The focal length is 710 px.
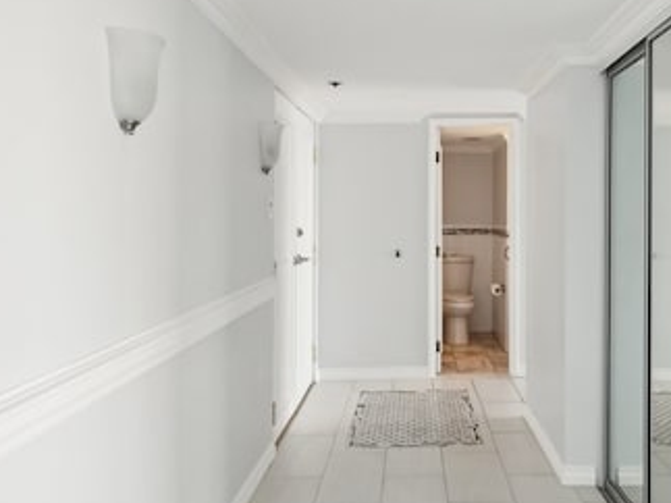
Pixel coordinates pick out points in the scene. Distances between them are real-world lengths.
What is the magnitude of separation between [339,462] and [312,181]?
255 cm

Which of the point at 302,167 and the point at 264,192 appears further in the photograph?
the point at 302,167

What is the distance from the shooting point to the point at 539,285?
4.43 m

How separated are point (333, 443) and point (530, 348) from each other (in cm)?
146

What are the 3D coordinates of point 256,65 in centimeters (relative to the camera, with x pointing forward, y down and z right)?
(374, -99, -41)

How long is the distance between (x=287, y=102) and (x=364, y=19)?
172cm

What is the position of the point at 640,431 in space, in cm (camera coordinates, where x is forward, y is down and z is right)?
(322, 84, 143)

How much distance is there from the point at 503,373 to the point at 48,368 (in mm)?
5091

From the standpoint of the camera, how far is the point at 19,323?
1570mm

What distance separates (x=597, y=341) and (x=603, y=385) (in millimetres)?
235

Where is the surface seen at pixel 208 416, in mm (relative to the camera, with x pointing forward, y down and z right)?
(2945, 658, -497)

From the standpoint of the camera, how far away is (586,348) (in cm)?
365

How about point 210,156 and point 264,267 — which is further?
point 264,267

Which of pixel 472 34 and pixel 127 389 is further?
pixel 472 34

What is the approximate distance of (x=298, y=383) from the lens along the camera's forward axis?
17.9 ft

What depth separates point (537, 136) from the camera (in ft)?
14.8

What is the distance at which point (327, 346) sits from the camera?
6168 mm

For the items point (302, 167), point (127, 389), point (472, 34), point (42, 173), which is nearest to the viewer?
point (42, 173)

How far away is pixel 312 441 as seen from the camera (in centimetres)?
452

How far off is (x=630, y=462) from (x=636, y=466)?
7 centimetres

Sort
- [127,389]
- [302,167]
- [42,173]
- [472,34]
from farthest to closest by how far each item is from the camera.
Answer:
[302,167]
[472,34]
[127,389]
[42,173]

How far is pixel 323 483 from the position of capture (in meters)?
3.82

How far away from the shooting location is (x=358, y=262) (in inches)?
241
